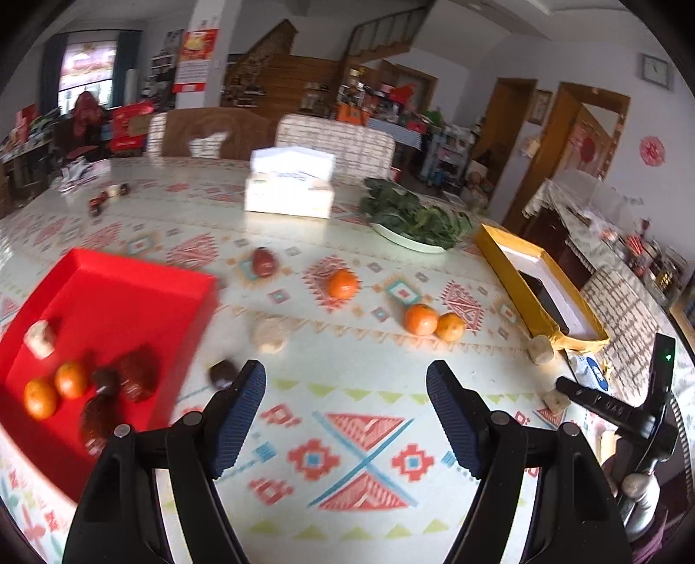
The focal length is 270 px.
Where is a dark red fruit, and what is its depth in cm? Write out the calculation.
Location: (263, 261)
Opposite edges: (250, 265), (277, 259)
Span in pixels = sqrt((277 - 250)^2 + (265 - 259)^2) = 28 px
Physical span: about 3.1 cm
Distance = focal length * physical span / span in pixels = 270 * 3.1 / 28 = 29.9 cm
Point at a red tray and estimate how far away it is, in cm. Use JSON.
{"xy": [131, 277], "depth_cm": 22.8}
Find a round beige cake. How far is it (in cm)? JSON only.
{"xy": [269, 333], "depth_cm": 22.3}
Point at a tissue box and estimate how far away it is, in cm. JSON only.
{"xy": [289, 186], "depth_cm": 38.9}
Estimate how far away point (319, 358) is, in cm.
23.8
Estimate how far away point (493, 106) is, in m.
2.64
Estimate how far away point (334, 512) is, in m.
0.14
